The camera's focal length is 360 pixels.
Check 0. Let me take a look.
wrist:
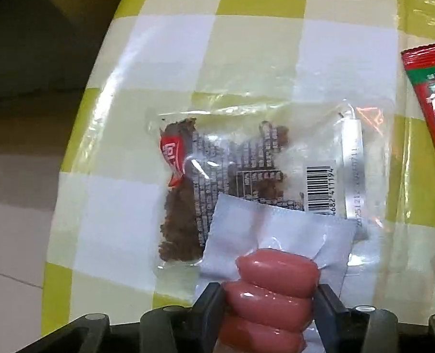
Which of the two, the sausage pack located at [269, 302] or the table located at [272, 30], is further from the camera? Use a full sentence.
Between the table located at [272, 30] and the sausage pack located at [269, 302], the one that lies farther from the camera is the table.
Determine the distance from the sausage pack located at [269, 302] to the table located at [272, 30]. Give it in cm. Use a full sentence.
Taking depth into account, the sausage pack located at [269, 302] and the table located at [272, 30] are 15.2 cm apart.
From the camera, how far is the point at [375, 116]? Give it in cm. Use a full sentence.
Looking through the camera, the point at [375, 116] is about 17.3 cm away.
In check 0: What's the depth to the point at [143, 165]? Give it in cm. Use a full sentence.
The camera is separated from the point at [143, 165] by 20.0 cm.
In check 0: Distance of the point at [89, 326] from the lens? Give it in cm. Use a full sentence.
The range from the camera to the point at [89, 326] is 8.9 cm.
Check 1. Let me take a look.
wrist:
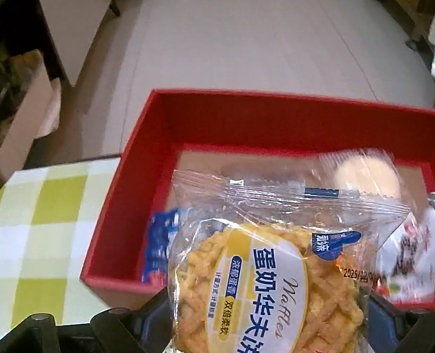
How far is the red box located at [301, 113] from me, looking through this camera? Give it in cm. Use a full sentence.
From the lens, the red box located at [301, 113] is about 30.9 cm away.
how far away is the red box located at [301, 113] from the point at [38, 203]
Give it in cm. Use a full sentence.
The distance of the point at [38, 203] from the red box located at [301, 113] is about 27.1 cm.
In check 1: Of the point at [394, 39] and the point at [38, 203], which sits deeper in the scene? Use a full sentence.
Between the point at [38, 203] and the point at [394, 39], the one that lies farther from the camera is the point at [394, 39].
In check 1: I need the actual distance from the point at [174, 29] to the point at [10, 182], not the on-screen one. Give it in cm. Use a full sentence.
distance from the point at [174, 29] to the point at [10, 182] is roughly 82.6 cm
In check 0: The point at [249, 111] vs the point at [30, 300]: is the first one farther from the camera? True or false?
False
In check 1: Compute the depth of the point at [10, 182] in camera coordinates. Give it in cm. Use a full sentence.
The point at [10, 182] lies at roughly 36.2 cm from the camera.
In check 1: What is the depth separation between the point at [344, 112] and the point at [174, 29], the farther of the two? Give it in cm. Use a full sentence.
The depth of the point at [174, 29] exceeds that of the point at [344, 112] by 74.5 cm.
